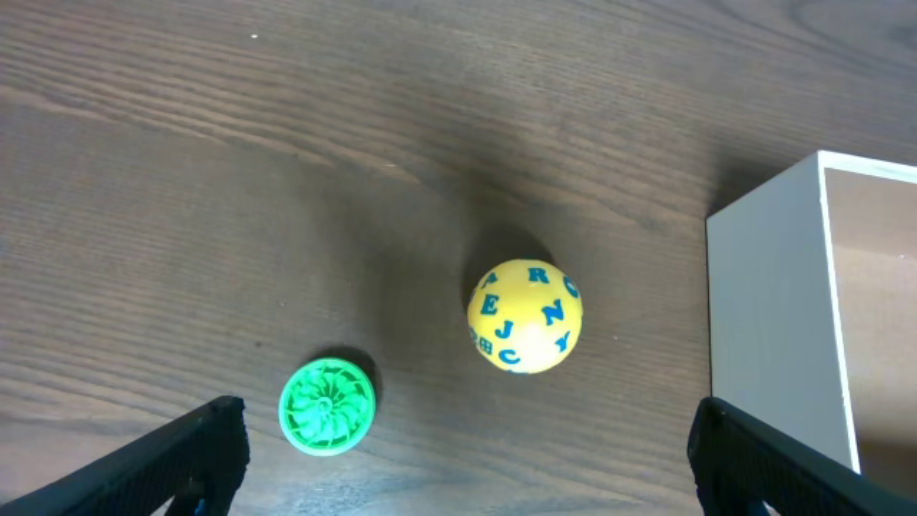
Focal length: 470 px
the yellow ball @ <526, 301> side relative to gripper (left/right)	right
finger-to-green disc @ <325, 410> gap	181 millimeters
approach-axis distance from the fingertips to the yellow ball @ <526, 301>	138 millimeters
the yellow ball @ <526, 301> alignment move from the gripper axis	right by 34 millimeters, down by 55 millimeters
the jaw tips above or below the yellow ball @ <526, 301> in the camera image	below
